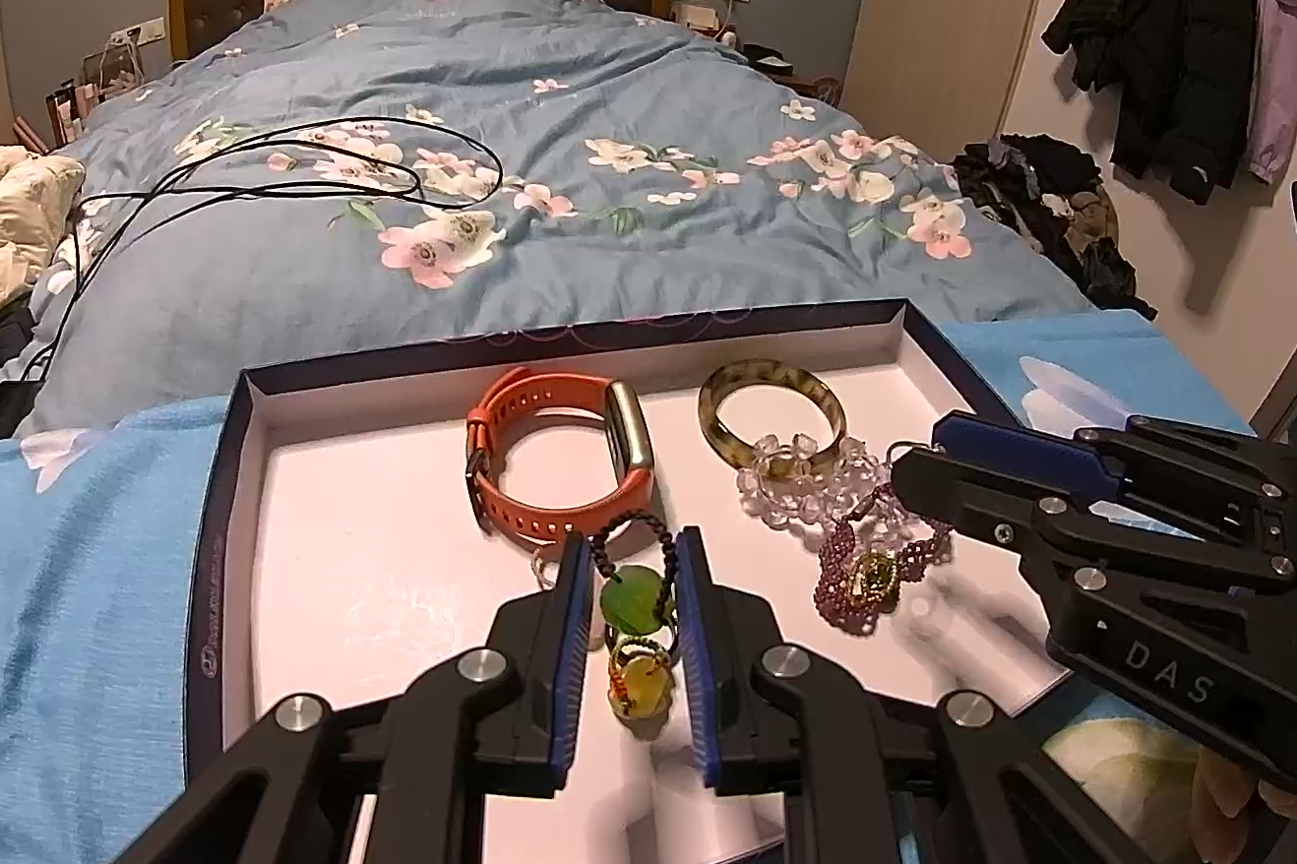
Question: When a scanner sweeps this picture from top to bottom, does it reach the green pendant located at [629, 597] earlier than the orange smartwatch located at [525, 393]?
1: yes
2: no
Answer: 2

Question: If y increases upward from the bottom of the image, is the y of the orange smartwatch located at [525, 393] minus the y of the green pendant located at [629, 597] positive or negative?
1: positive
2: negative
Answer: 1

